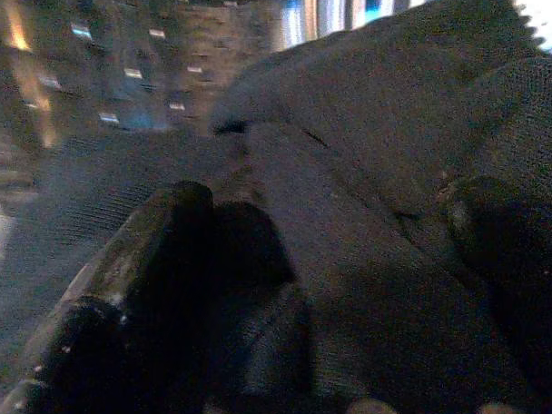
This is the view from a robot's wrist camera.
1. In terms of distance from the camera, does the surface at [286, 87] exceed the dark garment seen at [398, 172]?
Yes.
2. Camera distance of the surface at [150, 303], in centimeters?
About 6.2 centimeters.
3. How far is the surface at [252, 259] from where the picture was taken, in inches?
About 3.7 inches.
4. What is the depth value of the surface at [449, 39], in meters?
About 0.119 meters.
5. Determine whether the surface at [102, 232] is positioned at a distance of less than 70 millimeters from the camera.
No.
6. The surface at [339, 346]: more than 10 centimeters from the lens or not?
No.
